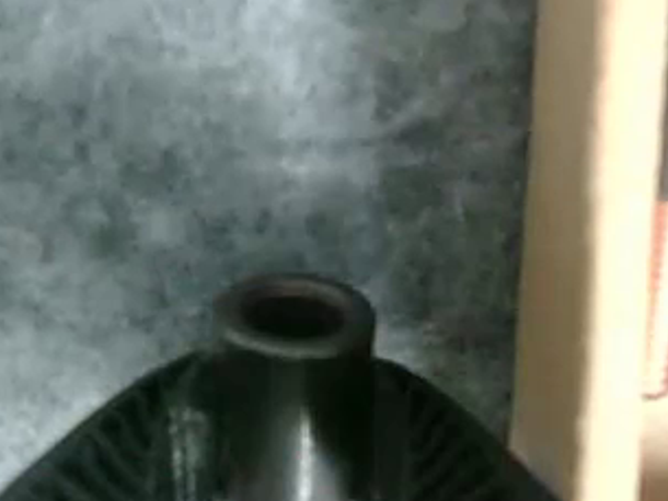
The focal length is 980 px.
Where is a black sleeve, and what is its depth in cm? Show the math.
Location: (290, 443)
Opposite edges: (214, 434), (376, 439)
Span in pixels = sqrt((376 - 214)^2 + (439 - 434)^2) = 162 px
Physical span ≈ 1.9 cm
Depth = focal length * physical span / span in pixels = 980 * 1.9 / 162 = 11.5 cm
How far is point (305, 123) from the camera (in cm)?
12.8
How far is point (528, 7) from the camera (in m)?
0.124
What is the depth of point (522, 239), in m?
0.130
